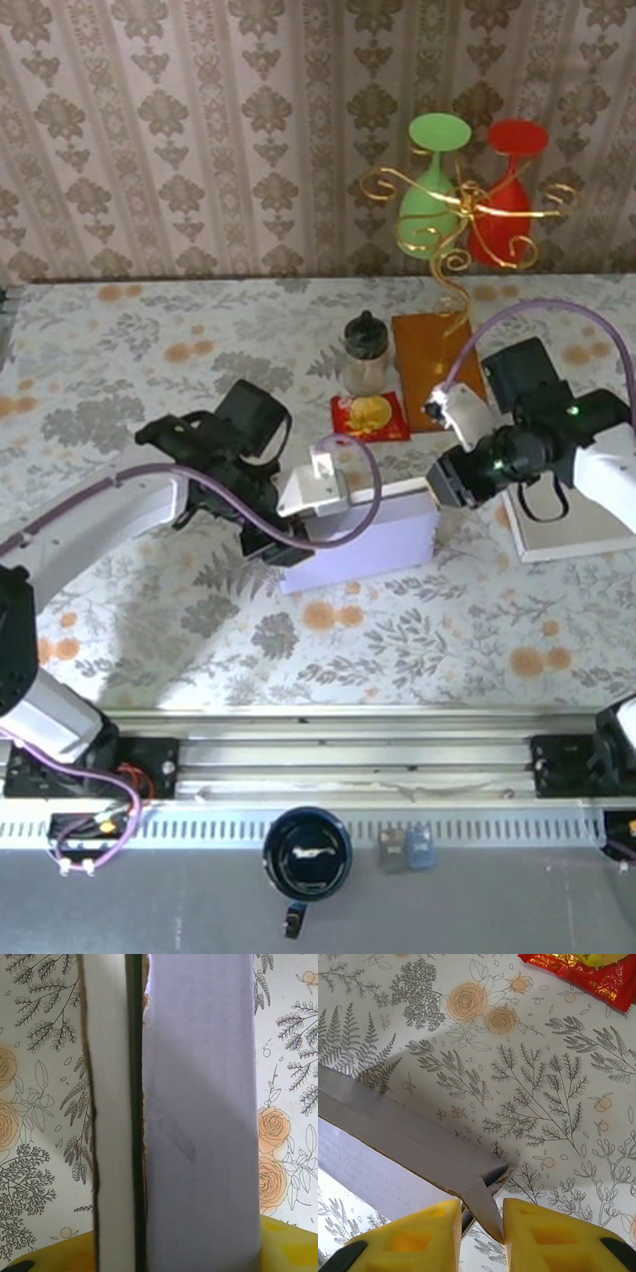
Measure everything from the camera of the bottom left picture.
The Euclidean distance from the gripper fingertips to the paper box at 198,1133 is 44 mm.
